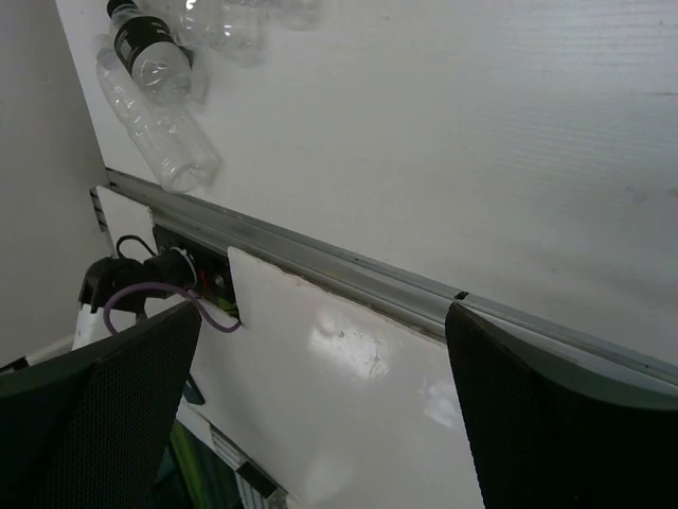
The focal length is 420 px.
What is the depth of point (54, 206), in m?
0.748
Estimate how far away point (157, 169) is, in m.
0.480
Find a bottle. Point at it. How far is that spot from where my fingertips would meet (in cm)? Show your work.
Where the fingertips would meet: pixel (321, 307), depth ~ 14.9 cm
Bottle: pixel (173, 143), depth ~ 47.1 cm
Ahead = object depth - fingertip depth = 47.1 - 14.9 = 32.2 cm
Right of the fingertips ~ -18.3 cm
Down from the fingertips ~ -15.0 cm
Straight-line distance = sqrt(ahead**2 + right**2 + down**2) = sqrt(32.2**2 + (-18.3)**2 + (-15.0)**2) = 40.0 cm
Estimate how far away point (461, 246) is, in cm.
32.2
